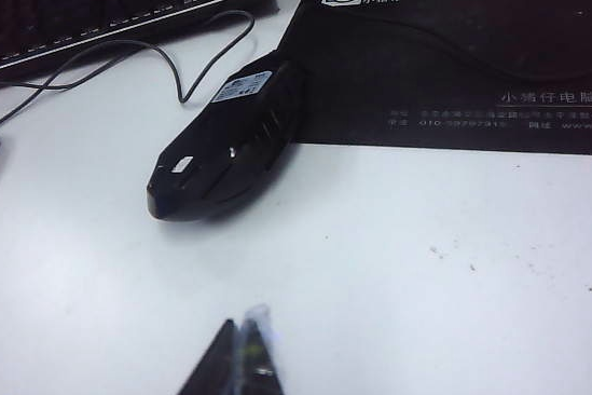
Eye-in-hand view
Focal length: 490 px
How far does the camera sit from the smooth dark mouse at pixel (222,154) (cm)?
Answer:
around 23.2 cm
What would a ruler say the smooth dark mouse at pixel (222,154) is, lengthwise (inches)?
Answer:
around 4.2 in
